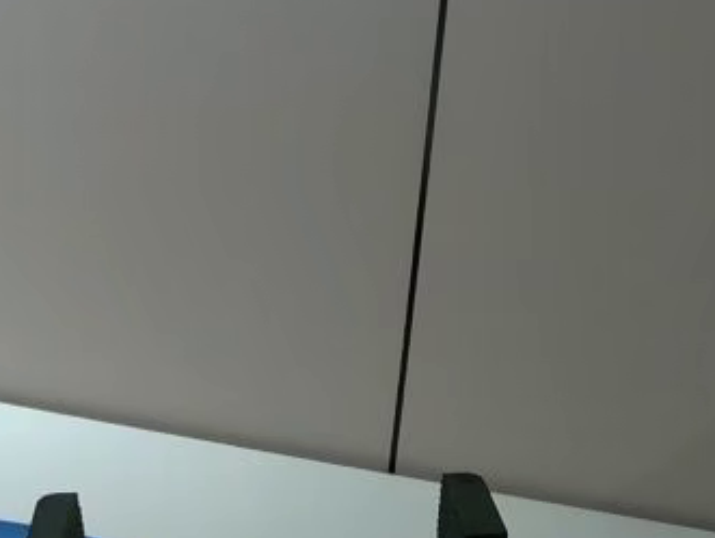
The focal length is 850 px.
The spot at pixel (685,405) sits 0.544 m from the camera.
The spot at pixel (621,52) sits 0.478 m from the camera.
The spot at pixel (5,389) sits 0.622 m from the camera.
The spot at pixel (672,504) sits 0.569 m from the camera.
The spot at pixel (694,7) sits 0.465 m from the camera.
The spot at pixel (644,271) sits 0.519 m from the camera.
